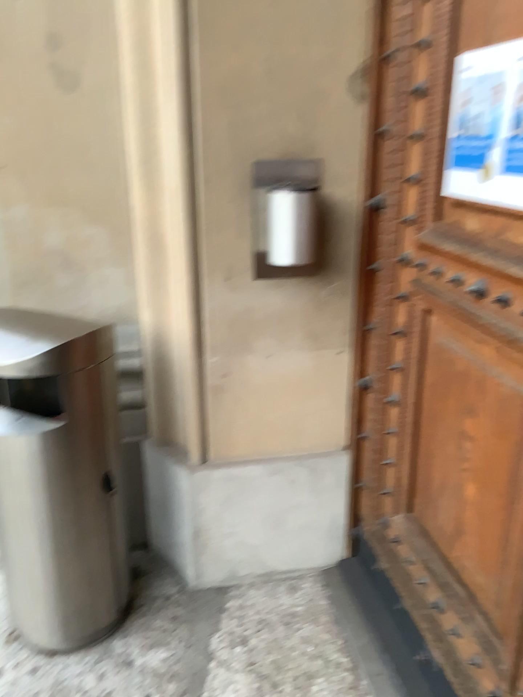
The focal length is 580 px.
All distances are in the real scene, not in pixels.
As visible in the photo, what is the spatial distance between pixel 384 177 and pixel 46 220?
3.72 feet

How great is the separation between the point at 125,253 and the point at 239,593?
1279 mm

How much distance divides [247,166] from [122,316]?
77cm

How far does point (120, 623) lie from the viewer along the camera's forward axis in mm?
1916

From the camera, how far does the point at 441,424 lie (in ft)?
4.75

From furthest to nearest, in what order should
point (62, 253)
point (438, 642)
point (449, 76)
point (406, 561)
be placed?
1. point (62, 253)
2. point (406, 561)
3. point (438, 642)
4. point (449, 76)

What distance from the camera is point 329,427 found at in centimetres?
201

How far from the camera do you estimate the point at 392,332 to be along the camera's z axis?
163cm

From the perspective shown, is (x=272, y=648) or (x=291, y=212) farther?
(x=272, y=648)

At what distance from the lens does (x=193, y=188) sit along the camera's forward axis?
5.50 feet

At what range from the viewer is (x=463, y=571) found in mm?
1364

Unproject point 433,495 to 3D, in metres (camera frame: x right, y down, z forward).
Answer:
(0.45, 0.41, 1.52)

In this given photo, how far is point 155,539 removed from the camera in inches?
87.3

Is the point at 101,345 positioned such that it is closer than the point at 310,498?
Yes

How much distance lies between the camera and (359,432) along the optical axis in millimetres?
1957

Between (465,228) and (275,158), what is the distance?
0.66m

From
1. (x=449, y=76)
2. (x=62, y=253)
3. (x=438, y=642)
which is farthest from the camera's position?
(x=62, y=253)

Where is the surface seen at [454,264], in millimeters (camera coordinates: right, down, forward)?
(435, -172, 1294)

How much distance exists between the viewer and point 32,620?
183cm

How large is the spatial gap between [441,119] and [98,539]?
1504 millimetres

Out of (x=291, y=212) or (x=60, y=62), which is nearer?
(x=291, y=212)

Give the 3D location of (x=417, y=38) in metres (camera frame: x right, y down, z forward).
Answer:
(0.38, -0.73, 1.40)

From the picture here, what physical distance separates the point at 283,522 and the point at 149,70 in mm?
1547
